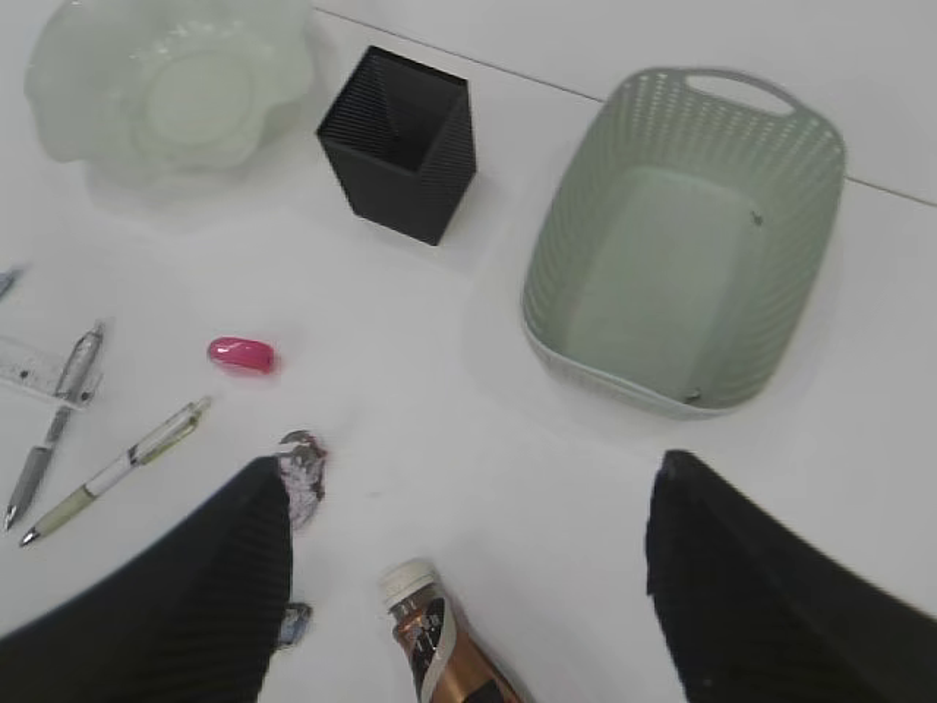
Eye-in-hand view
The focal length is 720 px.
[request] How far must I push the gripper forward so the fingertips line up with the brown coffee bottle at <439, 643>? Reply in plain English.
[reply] The forward distance from the fingertips along the approach axis to the brown coffee bottle at <439, 643> is 19.5 centimetres.
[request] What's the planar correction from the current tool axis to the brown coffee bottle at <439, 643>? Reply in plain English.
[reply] In the plane at right angles to the fingers, the tool must move to align with the brown coffee bottle at <439, 643> by 1.1 centimetres left and 25.8 centimetres down.
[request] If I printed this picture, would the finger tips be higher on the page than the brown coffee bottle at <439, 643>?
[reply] Yes.
